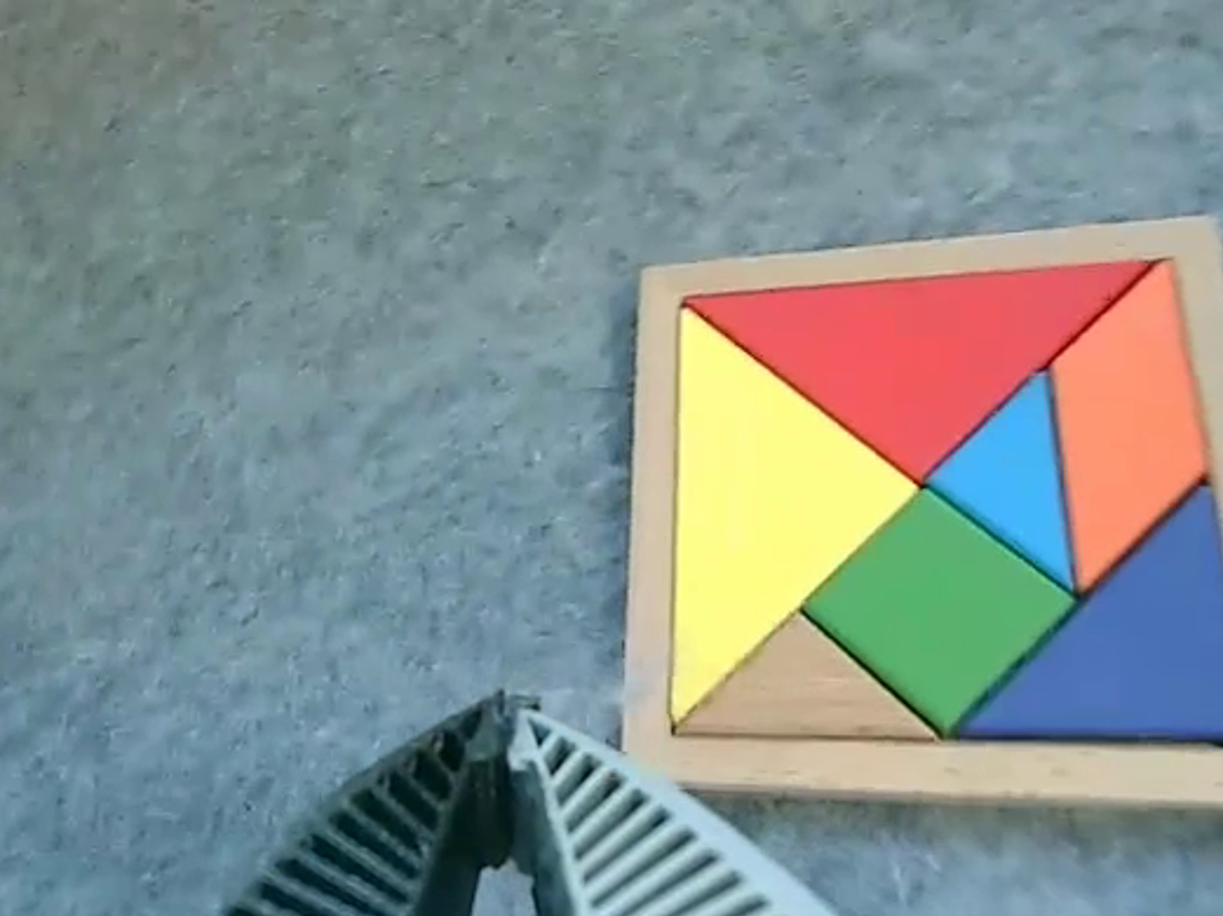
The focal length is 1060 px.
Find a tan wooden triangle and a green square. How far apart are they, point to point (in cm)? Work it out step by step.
Tan wooden triangle: at (799, 691), depth ≈ 19.8 cm
Green square: at (940, 609), depth ≈ 19.7 cm
Difference in the image plane ≈ 3.0 cm
Depth difference = 19.8 − 19.7 = 0.1 cm
Total distance = √(difference in the image plane² + depth difference²) = √(3.0² + 0.1²) = 3.0 cm
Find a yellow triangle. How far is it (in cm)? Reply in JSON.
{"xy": [766, 508], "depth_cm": 21.3}
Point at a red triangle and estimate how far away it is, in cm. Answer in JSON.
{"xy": [900, 353], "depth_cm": 22.0}
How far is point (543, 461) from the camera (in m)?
0.24
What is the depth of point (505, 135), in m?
0.28
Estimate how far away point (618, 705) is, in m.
0.21
